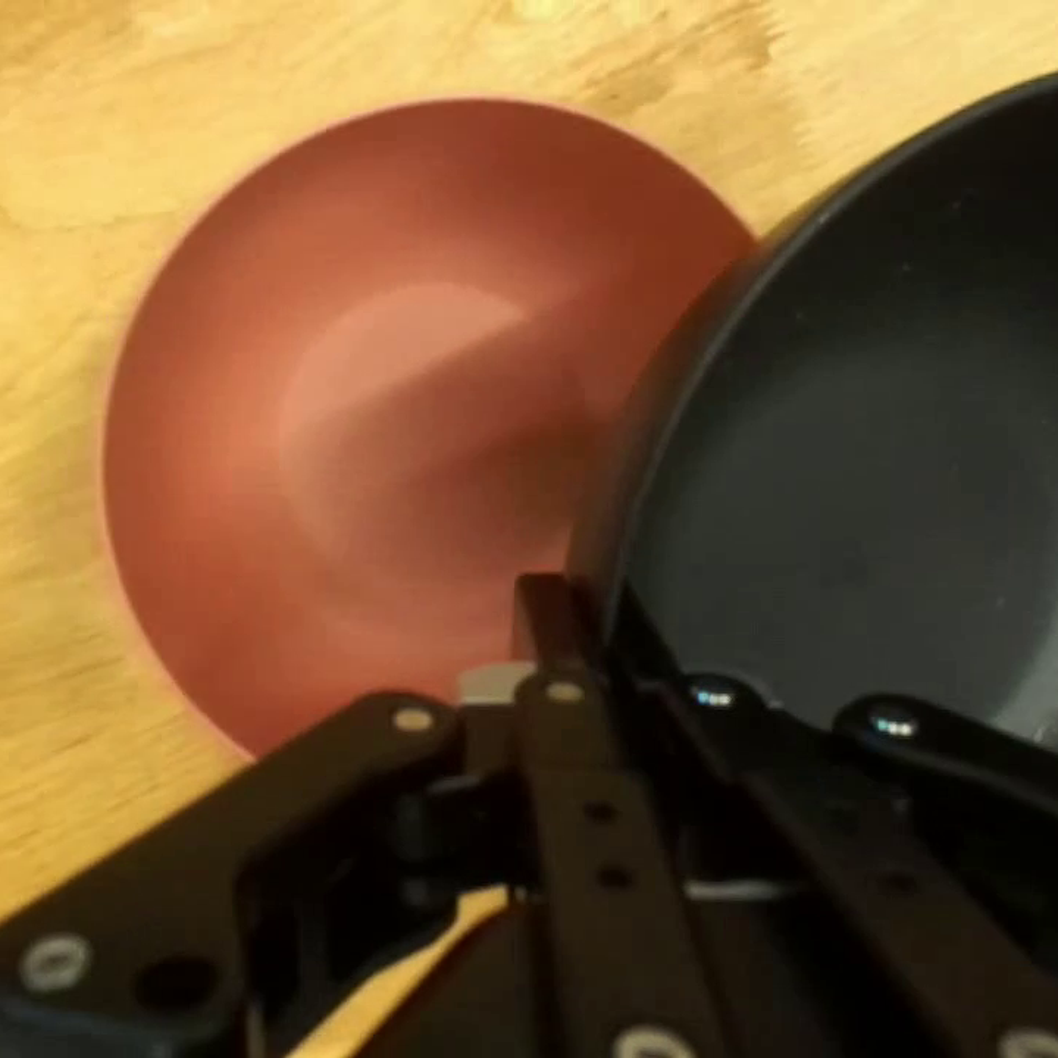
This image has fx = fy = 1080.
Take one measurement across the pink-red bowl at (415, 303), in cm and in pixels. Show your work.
Physical span: about 17.1 cm
Opposite edges: (191, 702), (545, 106)
Span in the image = sqrt((545 - 191)^2 + (702 - 106)^2) = 693 px
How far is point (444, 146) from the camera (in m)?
0.27
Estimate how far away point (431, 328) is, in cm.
30.4
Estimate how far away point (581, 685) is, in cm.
13.0
